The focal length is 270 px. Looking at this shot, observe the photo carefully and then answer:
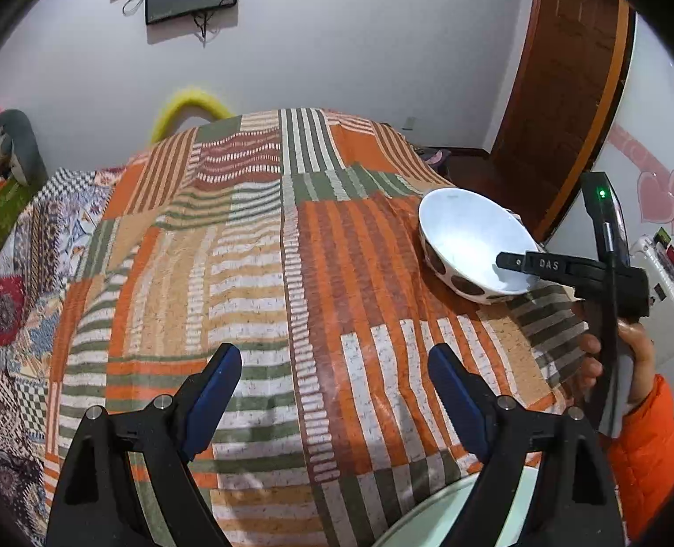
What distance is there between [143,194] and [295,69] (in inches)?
40.82

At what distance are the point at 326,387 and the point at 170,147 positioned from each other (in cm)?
59.2

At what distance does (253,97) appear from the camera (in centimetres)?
105.0

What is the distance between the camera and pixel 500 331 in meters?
0.220

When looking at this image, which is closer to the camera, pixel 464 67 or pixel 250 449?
pixel 250 449

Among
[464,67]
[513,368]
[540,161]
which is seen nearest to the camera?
[513,368]

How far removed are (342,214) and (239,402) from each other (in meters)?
0.212

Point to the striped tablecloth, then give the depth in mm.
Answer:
[265,271], 248 mm

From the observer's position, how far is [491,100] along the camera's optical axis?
4.925 feet

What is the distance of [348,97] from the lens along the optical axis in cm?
123.3

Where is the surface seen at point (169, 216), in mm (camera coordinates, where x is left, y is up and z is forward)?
(233, 79, 319)

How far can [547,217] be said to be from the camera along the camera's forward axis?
3.216ft

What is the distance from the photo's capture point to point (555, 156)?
1.208 meters

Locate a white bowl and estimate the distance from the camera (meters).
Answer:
(468, 240), 0.282 meters

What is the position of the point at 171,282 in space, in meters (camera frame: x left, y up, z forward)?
(0.167, -0.009, 0.239)

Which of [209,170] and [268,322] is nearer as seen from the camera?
[268,322]

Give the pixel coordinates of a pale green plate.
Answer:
[428,526]

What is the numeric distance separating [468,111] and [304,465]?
2.142 meters

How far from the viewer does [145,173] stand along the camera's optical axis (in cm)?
43.8

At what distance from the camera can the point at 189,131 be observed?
1.660 ft
